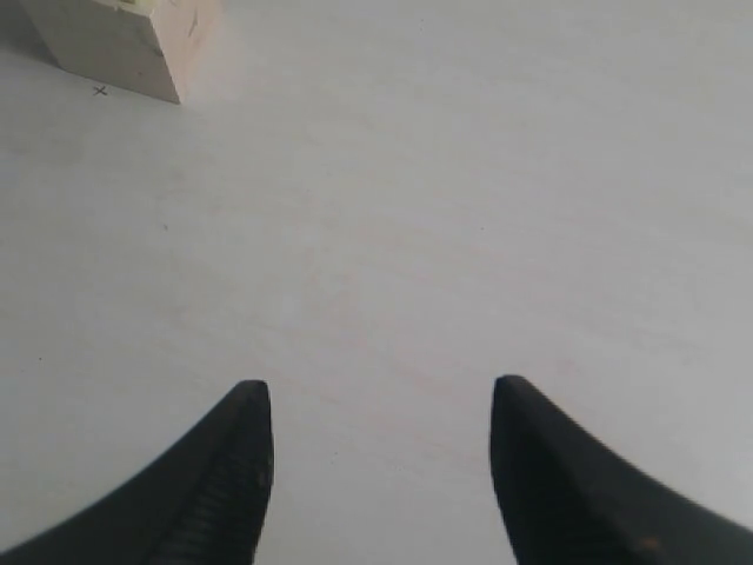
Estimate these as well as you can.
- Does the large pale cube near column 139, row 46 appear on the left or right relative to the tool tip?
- left
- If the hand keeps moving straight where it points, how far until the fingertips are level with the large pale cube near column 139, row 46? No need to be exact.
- ~10 in
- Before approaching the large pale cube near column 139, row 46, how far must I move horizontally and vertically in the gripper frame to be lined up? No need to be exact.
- 5 in left, then 3 in up
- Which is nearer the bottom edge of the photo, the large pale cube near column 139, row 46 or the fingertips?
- the fingertips
